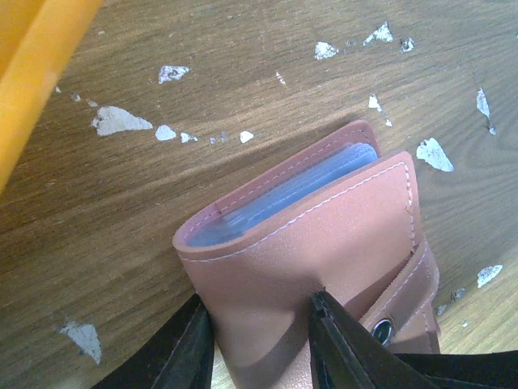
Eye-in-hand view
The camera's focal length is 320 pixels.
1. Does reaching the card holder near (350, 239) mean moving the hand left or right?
Right
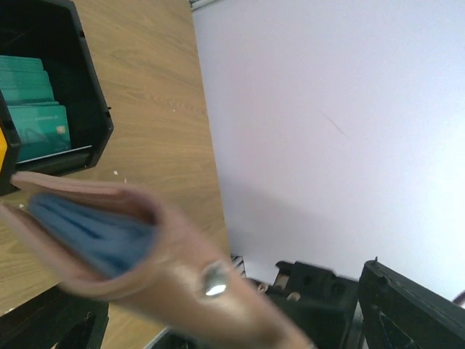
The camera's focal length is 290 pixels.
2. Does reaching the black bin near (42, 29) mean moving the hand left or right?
Left
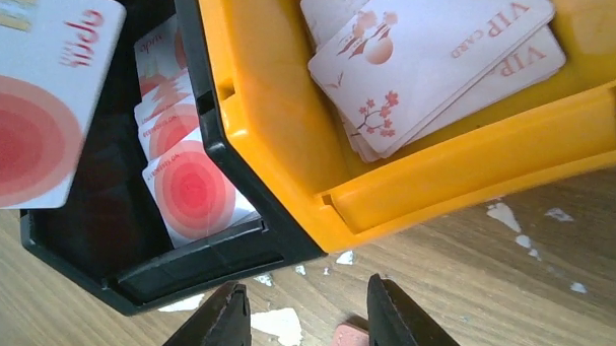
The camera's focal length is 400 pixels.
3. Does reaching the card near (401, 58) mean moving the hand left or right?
Right
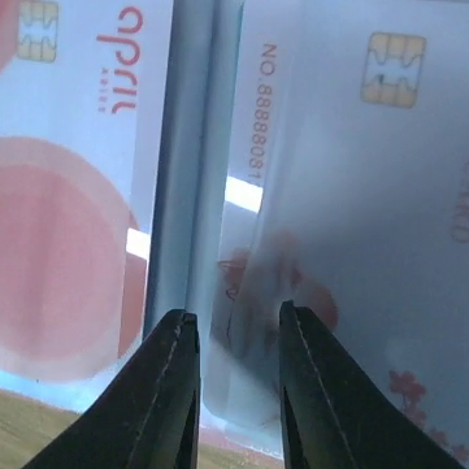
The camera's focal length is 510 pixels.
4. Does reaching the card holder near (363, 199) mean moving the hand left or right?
Right
